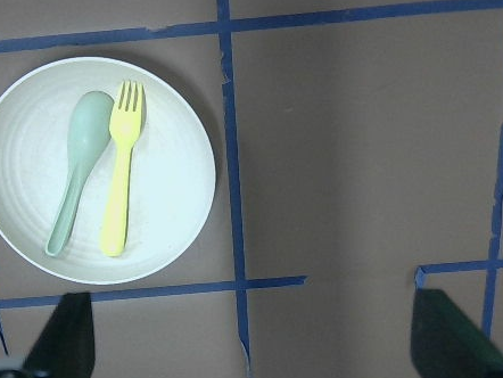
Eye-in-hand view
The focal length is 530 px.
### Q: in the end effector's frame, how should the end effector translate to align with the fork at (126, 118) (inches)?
3.5 inches to the left, 1.0 inches up

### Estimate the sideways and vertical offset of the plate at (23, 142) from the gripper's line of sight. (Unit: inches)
7.1 inches to the left, 0.1 inches up

